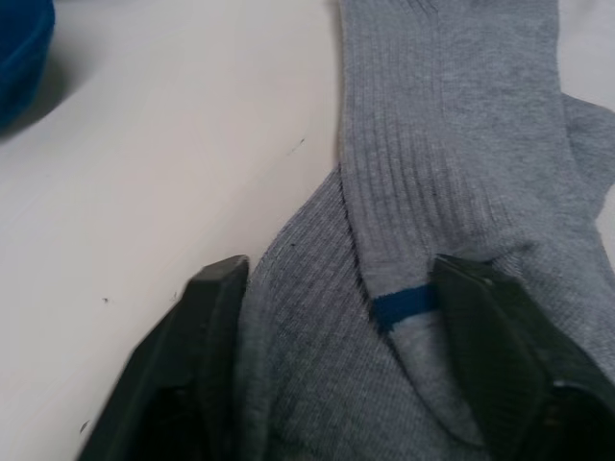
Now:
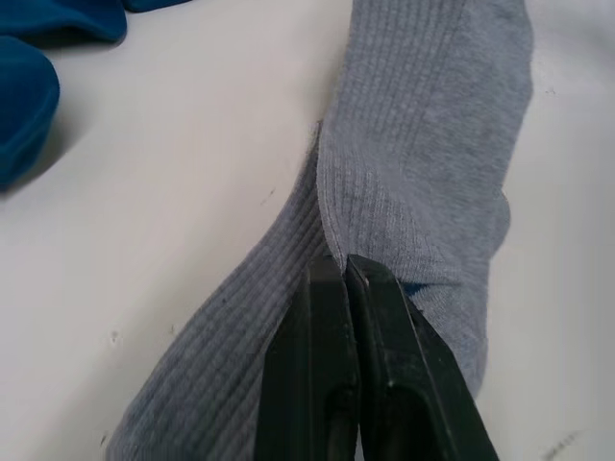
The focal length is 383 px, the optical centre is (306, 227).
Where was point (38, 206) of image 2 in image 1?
[38, 153]
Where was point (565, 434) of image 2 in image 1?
out of view
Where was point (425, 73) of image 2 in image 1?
out of view
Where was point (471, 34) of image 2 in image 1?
out of view
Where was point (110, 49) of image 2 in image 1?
out of view
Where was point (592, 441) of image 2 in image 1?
out of view
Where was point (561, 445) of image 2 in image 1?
out of view
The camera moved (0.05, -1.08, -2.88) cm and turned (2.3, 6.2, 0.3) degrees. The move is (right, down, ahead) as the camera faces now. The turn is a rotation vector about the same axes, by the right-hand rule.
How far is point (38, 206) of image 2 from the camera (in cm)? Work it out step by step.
Match in image 1: (38, 153)
Lens distortion: small
Without the rotation = (38, 153) rotated by (-2.3, -6.2, -0.3) degrees = (-27, 165)
Parallax in x = -27 - 38 = -65 px
Pixels from centre = -27 - 306 = -333 px
Depth = (focal length * move right - pixels from centre * move ahead) / parallax = (383 * 0.05 - (-333) * (-2.88)) / (-65) = (19.15 - 959.04) / (-65) = -939.89 / (-65) = 14.5 cm
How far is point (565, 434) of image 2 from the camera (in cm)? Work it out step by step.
Match in image 1: out of view, so can't triangulate
Depth by eye ~ 12.0 cm
